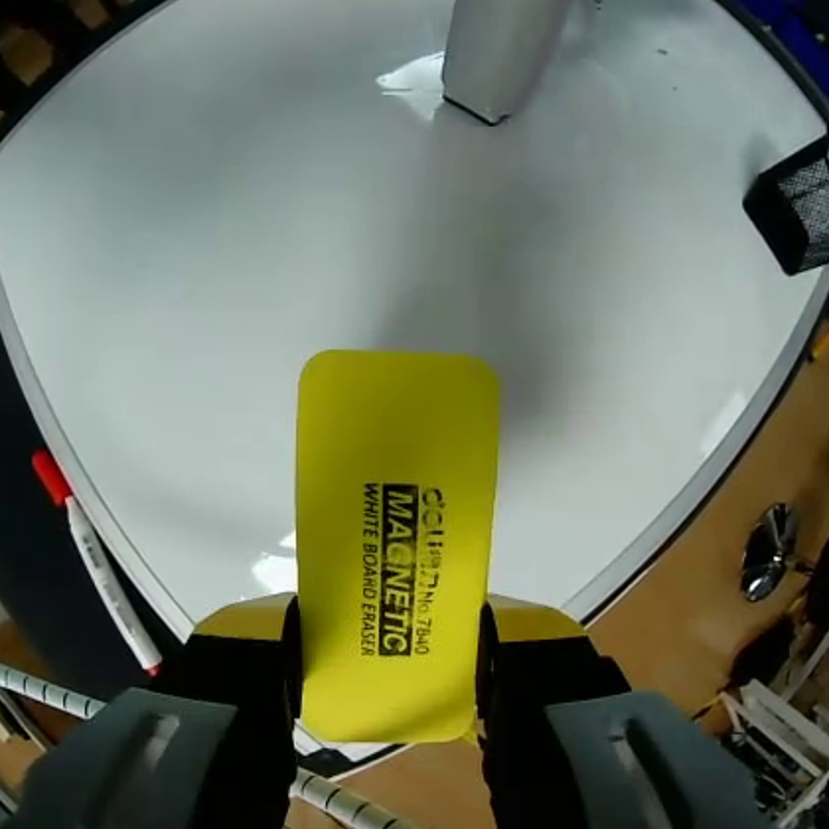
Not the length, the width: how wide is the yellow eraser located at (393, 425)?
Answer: Around 1.7 in across.
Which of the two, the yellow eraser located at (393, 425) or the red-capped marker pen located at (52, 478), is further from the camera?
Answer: Farther: the red-capped marker pen
